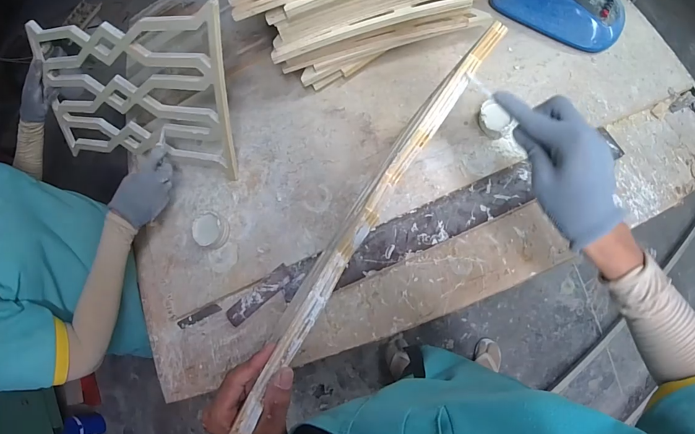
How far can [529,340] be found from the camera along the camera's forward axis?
1233mm

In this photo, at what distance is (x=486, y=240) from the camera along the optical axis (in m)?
0.562

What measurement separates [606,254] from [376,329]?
1.197 ft

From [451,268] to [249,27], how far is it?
676 millimetres

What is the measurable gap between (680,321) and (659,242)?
1374mm

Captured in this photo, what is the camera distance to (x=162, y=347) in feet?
2.062

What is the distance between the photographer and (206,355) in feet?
1.995

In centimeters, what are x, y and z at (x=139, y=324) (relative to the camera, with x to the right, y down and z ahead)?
(-43.8, 21.4, 68.0)

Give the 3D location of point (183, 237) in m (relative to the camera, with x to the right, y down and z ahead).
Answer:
(-0.311, 0.037, 0.666)

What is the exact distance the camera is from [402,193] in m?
0.610

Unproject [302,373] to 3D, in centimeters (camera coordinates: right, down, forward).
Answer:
(-18.9, 60.3, 138.8)

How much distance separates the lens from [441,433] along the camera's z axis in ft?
0.779

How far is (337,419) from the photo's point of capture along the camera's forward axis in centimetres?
27.9

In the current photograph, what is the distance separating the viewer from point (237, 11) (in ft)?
1.529

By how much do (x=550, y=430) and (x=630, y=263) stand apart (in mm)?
152

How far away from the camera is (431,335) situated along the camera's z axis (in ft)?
4.328

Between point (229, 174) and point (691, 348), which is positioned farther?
point (229, 174)

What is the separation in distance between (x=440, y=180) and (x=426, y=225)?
3.16 inches

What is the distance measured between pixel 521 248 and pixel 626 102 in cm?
39.1
